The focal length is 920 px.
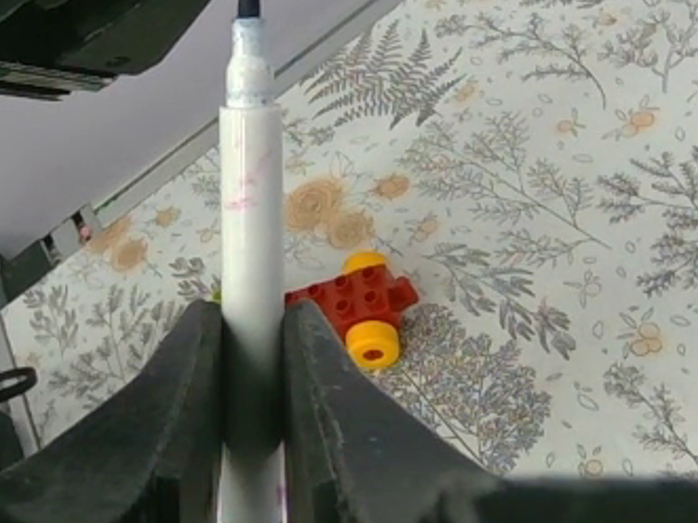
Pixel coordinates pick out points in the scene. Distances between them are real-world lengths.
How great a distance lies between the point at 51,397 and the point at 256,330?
0.489 meters

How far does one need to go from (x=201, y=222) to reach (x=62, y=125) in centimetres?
18.3

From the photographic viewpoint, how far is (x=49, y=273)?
661mm

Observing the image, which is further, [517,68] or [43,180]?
[43,180]

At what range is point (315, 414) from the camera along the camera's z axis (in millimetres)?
98

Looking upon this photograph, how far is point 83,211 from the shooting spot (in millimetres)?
726

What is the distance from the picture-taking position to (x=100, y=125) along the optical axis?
2.407 ft

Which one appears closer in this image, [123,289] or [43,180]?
[123,289]

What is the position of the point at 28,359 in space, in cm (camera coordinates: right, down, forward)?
(-22.1, 6.7, 61.2)

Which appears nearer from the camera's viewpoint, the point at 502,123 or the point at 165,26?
the point at 165,26

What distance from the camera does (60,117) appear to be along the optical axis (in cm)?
71.2

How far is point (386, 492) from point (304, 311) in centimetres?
6.4

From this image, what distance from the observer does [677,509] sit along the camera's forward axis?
0.035 metres

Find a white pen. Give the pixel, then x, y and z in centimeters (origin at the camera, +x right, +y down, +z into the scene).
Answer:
[254, 230], at (-1.4, -0.4, 12.9)

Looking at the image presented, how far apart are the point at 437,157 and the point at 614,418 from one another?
0.205 meters

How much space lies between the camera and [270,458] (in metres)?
0.136

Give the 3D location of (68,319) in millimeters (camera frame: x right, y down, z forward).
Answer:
(-195, 40, 618)

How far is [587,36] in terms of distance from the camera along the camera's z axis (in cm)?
57.5
